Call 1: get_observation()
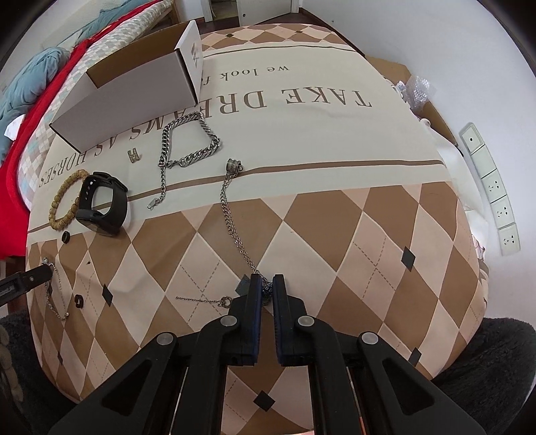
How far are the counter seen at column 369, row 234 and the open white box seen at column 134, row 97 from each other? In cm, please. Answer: 24.3
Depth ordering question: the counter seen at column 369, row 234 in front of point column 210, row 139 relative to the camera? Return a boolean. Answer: True
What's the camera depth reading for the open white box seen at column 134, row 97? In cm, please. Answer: 14.1
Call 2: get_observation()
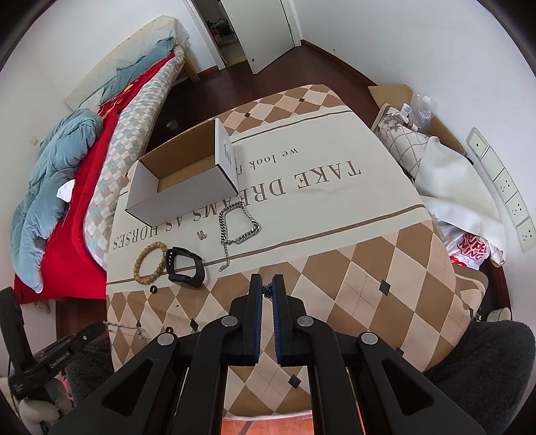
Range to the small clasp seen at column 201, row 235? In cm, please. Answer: 29.1
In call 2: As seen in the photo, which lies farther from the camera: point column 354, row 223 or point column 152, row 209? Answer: point column 152, row 209
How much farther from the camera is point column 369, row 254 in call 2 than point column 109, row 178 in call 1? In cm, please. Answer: 9.0
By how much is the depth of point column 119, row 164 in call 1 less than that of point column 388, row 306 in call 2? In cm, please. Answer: 2.8
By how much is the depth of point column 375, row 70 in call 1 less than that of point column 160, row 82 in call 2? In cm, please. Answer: 65.5
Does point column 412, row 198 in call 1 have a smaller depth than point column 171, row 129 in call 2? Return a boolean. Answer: True
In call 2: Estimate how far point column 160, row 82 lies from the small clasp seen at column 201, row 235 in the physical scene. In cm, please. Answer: 114.3
